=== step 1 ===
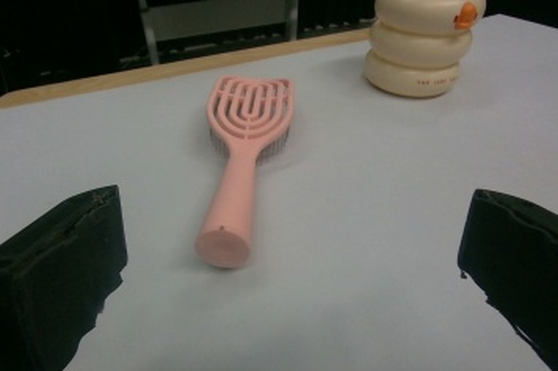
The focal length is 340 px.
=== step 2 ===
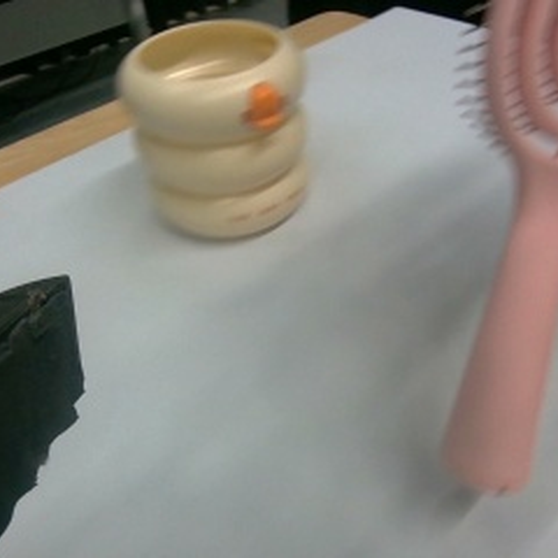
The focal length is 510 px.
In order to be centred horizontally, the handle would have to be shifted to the left.
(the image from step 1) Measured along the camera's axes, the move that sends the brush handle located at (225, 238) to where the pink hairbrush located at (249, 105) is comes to 10 mm right, 96 mm up and 107 mm forward.
